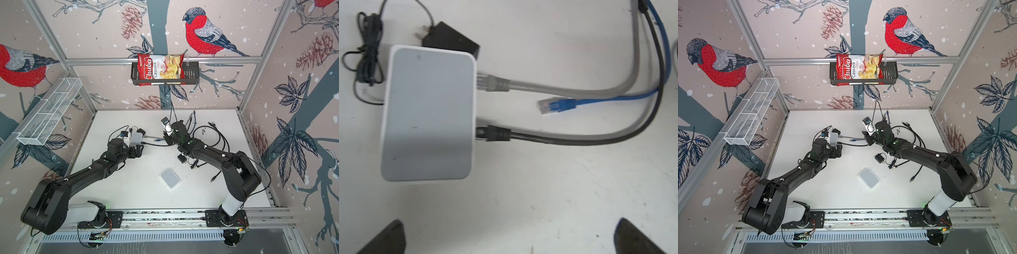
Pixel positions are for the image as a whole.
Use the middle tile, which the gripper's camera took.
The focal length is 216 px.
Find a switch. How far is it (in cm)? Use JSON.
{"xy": [428, 115], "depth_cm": 17.2}
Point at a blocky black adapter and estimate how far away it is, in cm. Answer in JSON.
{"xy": [450, 40], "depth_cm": 21.9}
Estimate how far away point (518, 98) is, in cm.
24.4
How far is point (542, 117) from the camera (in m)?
0.24
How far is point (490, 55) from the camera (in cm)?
25.9
